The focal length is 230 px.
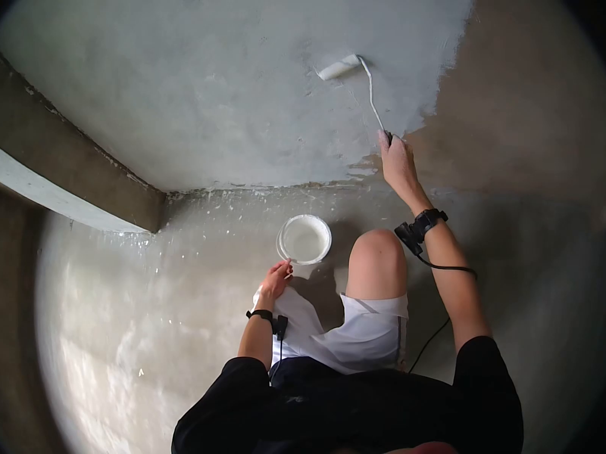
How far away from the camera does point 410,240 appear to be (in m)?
0.427

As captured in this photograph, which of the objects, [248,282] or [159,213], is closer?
[248,282]

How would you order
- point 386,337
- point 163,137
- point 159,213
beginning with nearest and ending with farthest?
1. point 386,337
2. point 163,137
3. point 159,213

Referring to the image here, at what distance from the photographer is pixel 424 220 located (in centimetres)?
39.9

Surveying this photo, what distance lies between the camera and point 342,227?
101.3cm

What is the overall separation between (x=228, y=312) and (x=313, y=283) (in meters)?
0.372

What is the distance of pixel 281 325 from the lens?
61.5 cm

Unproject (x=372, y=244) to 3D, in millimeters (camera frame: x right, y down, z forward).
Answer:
(120, 30, 392)

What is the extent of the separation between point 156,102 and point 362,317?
71.9cm

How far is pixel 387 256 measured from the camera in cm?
37.7

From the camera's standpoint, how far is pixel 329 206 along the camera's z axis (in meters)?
1.027

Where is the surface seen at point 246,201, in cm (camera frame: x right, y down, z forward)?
(-25.8, -11.6, 104.6)

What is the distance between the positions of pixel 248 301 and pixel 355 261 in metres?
0.627

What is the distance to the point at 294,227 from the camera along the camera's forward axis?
33.56 inches

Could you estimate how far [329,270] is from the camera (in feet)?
3.152

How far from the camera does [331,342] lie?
506mm

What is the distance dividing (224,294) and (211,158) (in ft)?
1.816

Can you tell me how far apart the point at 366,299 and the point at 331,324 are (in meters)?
0.408

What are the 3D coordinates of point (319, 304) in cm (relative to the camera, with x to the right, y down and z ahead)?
(6.5, 28.3, 82.4)

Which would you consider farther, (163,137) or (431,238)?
(163,137)

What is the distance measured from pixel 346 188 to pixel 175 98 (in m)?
0.798

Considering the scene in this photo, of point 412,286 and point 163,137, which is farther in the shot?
point 412,286

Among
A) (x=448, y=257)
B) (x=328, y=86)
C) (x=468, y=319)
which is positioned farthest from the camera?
(x=328, y=86)
